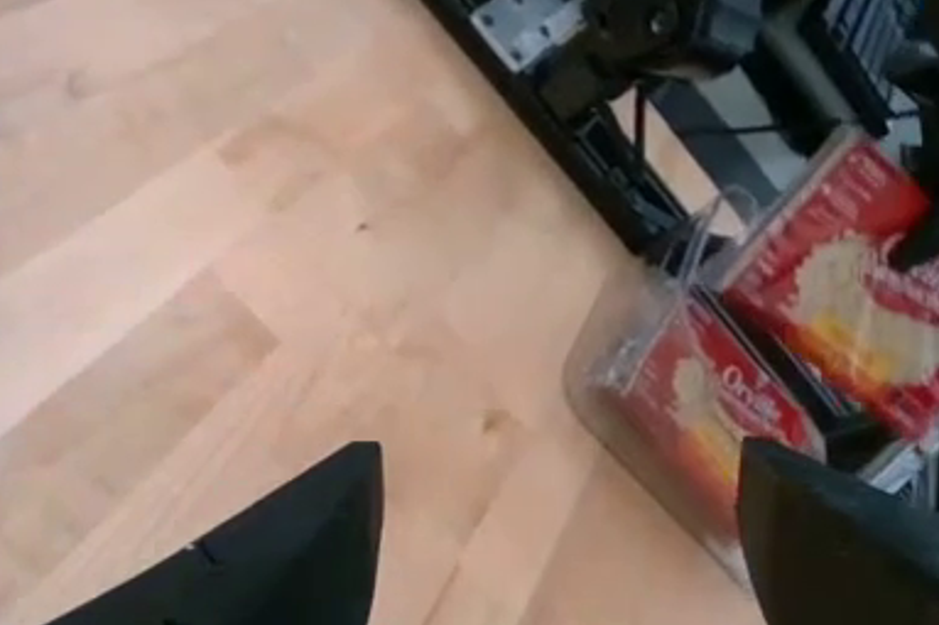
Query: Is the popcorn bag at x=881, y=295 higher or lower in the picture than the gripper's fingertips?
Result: The popcorn bag at x=881, y=295 is higher in the picture.
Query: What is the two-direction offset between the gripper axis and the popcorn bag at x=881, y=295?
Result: Move the gripper 19.3 cm to the right and 6.4 cm down.
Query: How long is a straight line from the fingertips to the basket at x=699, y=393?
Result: It's 39.0 cm.
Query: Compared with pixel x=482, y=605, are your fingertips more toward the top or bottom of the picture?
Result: The fingertips are nearer the top of the picture than pixel x=482, y=605.
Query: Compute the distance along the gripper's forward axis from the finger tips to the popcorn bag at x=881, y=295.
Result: Estimated 30.5 cm.
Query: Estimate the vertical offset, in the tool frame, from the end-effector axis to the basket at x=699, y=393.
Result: The gripper's vertical error to the basket at x=699, y=393, expressed in its own frame, is 13.9 cm down.
